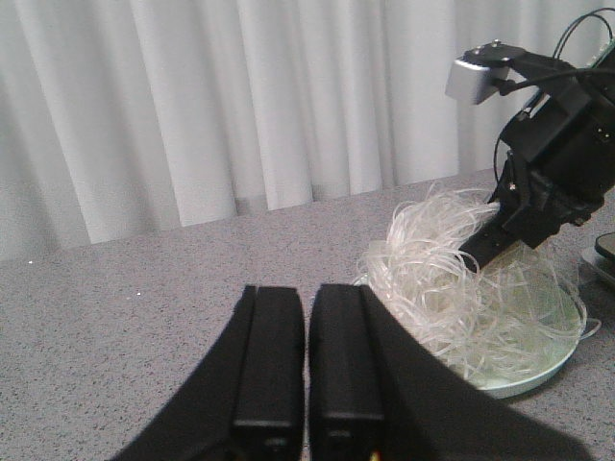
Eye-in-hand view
point column 12, row 99 distance to camera = 64.4 cm
point column 461, row 98 camera distance = 33.7 cm
measured depth of point column 576, row 330 = 34.3 cm
spatial distance point column 12, row 99 to point column 576, row 330 = 70.8 cm
point column 67, row 370 depth from viewpoint = 41.9 cm
point column 282, row 376 z distance from camera = 8.0 cm
